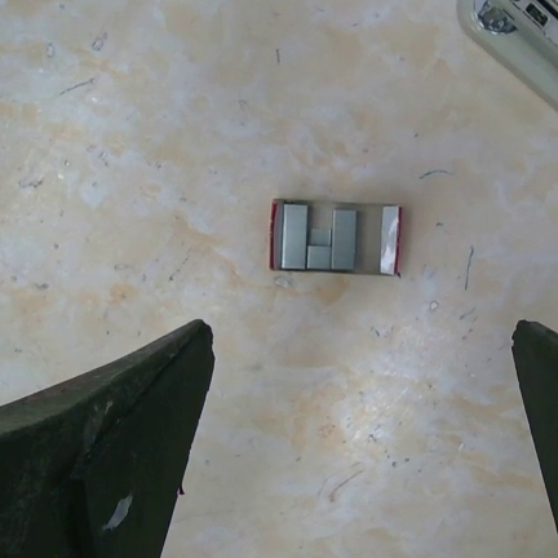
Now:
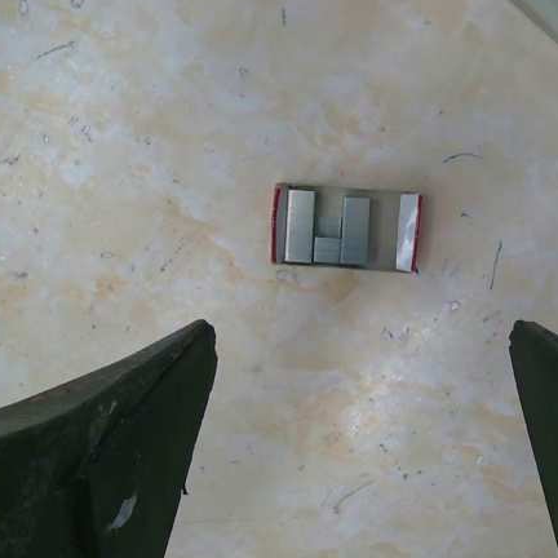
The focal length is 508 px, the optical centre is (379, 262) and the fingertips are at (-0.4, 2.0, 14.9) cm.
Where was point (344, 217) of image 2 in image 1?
[333, 228]
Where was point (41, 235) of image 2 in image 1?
[61, 250]
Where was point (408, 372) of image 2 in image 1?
[394, 367]
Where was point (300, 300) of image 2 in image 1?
[295, 303]
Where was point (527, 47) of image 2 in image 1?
[489, 78]
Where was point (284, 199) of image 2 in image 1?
[280, 213]
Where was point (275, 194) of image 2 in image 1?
[272, 208]
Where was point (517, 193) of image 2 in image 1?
[485, 204]
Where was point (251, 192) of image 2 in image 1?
[250, 207]
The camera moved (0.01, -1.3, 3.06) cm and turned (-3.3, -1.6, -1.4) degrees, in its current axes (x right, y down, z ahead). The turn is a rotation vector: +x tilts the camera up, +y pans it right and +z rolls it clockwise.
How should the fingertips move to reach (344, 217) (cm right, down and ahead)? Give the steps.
In image 1: (333, 228)
Lens distortion: small
Without the rotation = (333, 228) rotated by (3.3, 1.6, 1.4) degrees = (348, 198)
Shift in y = 198 - 217 = -19 px
Pixels from centre = 198 - 262 = -64 px
Depth = (focal length · move down - pixels from centre · move ahead) / shift = (508 · (-1.3) - (-64) · 3.06) / (-19) = (-660.4 - (-195.84)) / (-19) = -464.56 / (-19) = 24.5 cm
Right of the camera = (x - centre x) · depth / focal length = (344 - 379) · 24.5 / 508 = -1.7 cm
Down from the camera = (y - centre y) · depth / focal length = (217 - 262) · 24.5 / 508 = -2.2 cm
From the fingertips = (right, down, depth) - fingertips = (-1.7, -2.2, 24.5) - (-0.4, 2.0, 14.9) = (-1.3, -4.2, 9.6) cm
Would the fingertips close on that exact spot? no
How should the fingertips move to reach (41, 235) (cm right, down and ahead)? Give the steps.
In image 1: (61, 250)
Lens distortion: small
Without the rotation = (61, 250) rotated by (3.3, 1.6, 1.4) degrees = (80, 214)
Shift in x = 80 - 41 = 39 px
Pixels from centre = 80 - 379 = -299 px
Depth = (focal length · move right - pixels from centre · move ahead) / shift = (508 · 0.01 - (-299) · 3.06) / 39 = (5.08 - (-914.94)) / 39 = 920.02 / 39 = 23.6 cm
Right of the camera ≈ -15.9 cm
Down from the camera ≈ -1.3 cm
From the fingertips = (right, down, depth) - fingertips = (-15.9, -1.3, 23.6) - (-0.4, 2.0, 14.9) = (-15.5, -3.3, 8.7) cm
Would the fingertips close on that exact spot? no
